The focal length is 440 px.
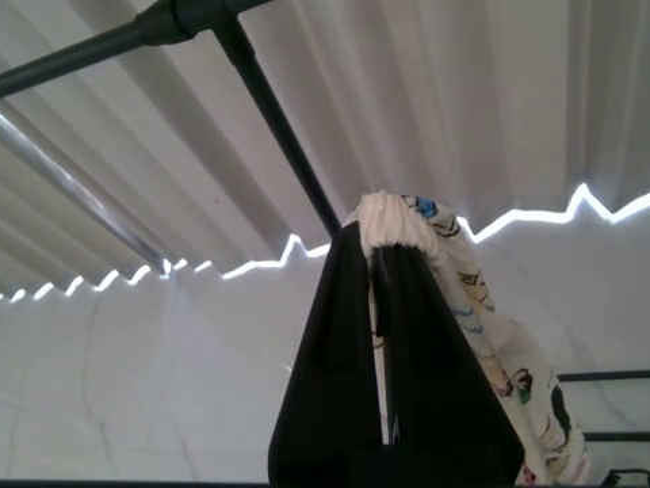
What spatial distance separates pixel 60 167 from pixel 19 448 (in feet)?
3.592

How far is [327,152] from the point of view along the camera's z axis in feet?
3.956

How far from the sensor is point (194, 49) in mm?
1005

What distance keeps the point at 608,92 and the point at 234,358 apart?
1.305 m

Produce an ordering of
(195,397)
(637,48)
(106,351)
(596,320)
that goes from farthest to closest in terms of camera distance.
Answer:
(106,351) > (195,397) > (596,320) > (637,48)

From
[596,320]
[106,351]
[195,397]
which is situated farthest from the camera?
[106,351]

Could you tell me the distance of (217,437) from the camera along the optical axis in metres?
1.383

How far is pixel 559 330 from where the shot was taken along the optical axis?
46.69 inches

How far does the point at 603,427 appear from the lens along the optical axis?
103.2cm

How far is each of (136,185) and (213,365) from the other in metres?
0.650

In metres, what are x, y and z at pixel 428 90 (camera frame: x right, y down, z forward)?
(0.244, -0.362, 1.038)

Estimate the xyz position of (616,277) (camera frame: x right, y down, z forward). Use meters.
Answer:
(0.805, 0.092, 1.200)

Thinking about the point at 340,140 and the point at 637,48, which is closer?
the point at 637,48

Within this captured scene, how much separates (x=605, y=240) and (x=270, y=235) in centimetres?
105.7

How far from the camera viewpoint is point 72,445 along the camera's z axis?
1574 millimetres

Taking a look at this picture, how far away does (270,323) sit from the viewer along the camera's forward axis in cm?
152.2

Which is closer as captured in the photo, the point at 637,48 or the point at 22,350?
the point at 637,48

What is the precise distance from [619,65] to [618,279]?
1.896 ft

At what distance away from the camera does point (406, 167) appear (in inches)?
49.75

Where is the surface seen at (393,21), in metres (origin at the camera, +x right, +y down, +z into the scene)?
(0.141, -0.458, 0.903)

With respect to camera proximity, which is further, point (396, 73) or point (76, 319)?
point (76, 319)

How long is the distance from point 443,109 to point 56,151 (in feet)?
3.695

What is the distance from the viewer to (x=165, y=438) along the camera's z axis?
144.5cm
